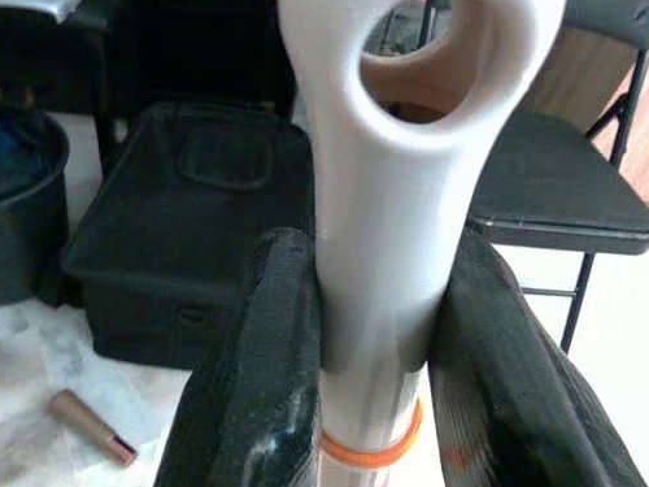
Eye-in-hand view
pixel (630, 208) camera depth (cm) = 85.0
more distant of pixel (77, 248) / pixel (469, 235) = pixel (77, 248)
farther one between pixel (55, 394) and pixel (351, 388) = pixel (55, 394)
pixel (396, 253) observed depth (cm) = 6.9
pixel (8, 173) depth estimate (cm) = 82.1
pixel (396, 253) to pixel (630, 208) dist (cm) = 92.6
